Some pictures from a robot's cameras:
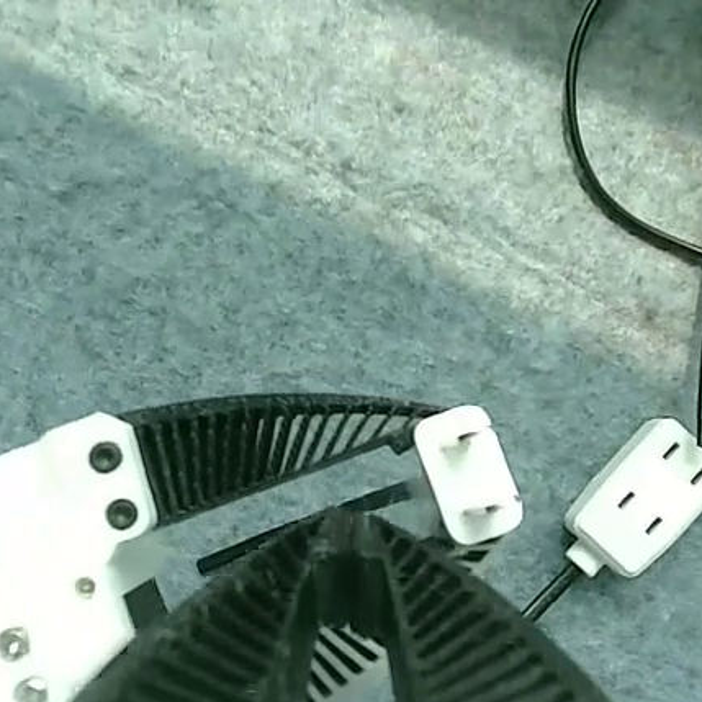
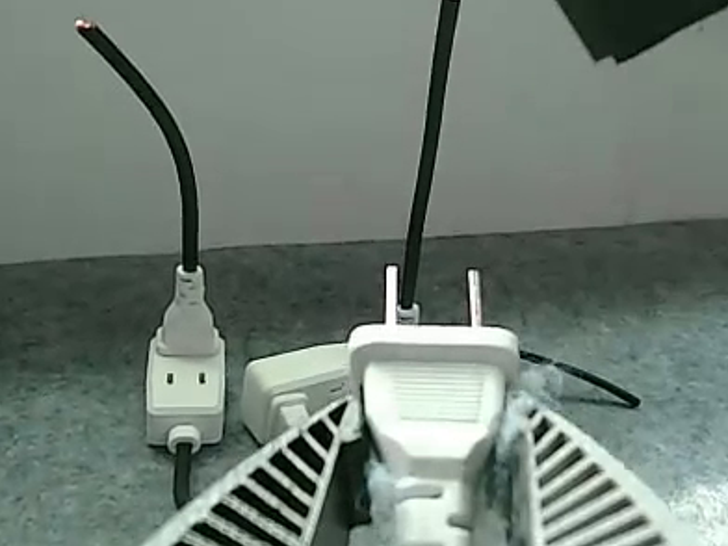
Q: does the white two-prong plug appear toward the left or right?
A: Left.
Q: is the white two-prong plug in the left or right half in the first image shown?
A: Right.
